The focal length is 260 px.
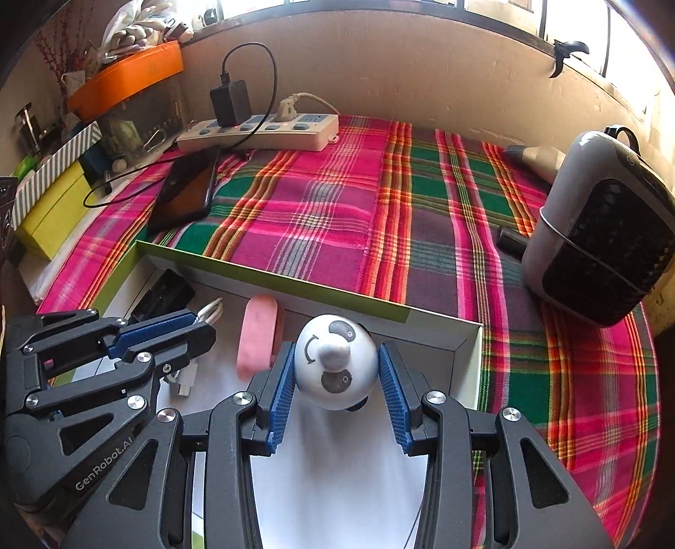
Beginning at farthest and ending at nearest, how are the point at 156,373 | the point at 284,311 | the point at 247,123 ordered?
the point at 247,123 → the point at 284,311 → the point at 156,373

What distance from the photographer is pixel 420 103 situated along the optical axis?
0.331 metres

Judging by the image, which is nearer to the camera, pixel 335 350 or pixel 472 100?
pixel 335 350

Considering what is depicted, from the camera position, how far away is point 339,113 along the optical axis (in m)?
0.383

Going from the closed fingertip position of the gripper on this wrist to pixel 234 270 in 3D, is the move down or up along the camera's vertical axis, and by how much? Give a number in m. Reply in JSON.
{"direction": "up", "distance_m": 0.044}

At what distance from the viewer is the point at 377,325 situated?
0.138 metres

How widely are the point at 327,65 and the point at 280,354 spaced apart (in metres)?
0.444

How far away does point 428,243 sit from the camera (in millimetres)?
192

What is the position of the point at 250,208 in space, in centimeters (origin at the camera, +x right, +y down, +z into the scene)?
(-7.8, -6.9, 22.2)

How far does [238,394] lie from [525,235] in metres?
0.261

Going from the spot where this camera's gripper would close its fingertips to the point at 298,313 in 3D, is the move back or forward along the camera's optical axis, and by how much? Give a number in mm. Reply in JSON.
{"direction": "forward", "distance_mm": 26}

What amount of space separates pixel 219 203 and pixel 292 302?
15.3 centimetres

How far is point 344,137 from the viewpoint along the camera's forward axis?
1.008ft

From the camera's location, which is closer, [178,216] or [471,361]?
[471,361]

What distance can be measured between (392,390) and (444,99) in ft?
1.410

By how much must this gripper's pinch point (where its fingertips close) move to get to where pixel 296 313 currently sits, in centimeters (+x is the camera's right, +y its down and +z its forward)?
(-2.5, -1.9, 2.7)

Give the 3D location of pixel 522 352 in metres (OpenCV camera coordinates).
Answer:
(0.124, 0.046, 0.135)

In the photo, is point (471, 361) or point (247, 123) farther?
point (247, 123)

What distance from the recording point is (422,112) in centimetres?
34.4

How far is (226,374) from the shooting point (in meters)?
0.137

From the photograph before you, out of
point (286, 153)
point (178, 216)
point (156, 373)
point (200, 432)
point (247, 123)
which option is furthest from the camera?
point (247, 123)

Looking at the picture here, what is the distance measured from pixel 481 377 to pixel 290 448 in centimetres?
11.6

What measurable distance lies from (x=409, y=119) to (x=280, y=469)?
0.474 metres

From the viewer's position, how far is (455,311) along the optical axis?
6.16 inches

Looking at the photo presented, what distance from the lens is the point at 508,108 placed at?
0.277 m

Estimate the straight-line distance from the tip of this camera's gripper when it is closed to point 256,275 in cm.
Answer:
6.1

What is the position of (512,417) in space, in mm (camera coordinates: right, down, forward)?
(58, 44, 62)
